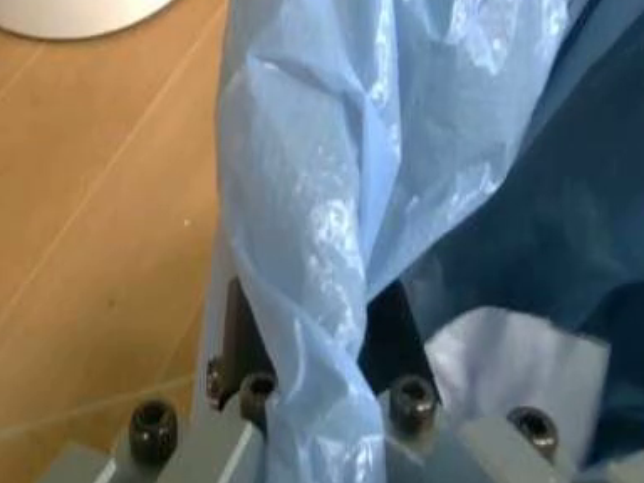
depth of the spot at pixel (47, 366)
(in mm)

445 millimeters

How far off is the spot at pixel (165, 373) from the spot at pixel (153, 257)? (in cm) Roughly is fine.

9 centimeters

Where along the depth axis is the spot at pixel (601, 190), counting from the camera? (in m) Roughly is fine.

0.21 meters

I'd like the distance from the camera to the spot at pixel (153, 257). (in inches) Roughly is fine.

20 inches

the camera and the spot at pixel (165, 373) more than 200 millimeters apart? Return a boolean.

true

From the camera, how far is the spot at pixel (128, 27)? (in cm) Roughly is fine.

61 centimeters

